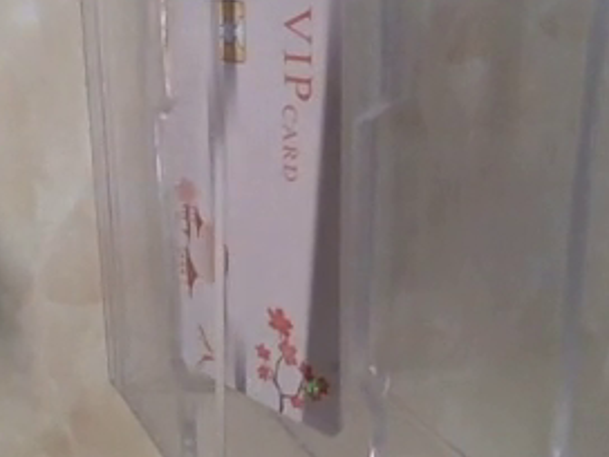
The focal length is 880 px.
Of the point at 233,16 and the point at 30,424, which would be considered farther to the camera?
the point at 30,424

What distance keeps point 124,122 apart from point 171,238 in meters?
0.03

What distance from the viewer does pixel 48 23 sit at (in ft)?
0.60

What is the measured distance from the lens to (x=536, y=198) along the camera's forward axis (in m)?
0.21

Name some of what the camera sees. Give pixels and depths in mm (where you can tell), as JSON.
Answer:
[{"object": "clear plastic box", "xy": [343, 227]}, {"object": "pink VIP card", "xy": [265, 207], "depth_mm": 161}, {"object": "credit card", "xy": [220, 319]}]

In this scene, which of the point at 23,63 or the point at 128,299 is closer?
the point at 23,63

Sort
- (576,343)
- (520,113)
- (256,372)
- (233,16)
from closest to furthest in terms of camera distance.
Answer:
(233,16) < (256,372) < (520,113) < (576,343)

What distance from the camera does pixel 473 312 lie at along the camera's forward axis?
0.717ft

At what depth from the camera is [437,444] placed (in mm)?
230

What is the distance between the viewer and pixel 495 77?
0.20 meters

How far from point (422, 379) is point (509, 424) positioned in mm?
27

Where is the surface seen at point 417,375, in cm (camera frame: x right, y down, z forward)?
(2.7, 3.6, 22.2)

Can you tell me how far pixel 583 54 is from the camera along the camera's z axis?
0.20 metres

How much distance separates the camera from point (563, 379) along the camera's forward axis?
22.8cm

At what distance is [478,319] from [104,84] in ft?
0.35

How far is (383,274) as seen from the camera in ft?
0.69

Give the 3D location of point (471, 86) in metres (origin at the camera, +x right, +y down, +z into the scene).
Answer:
(0.037, -0.032, 0.200)
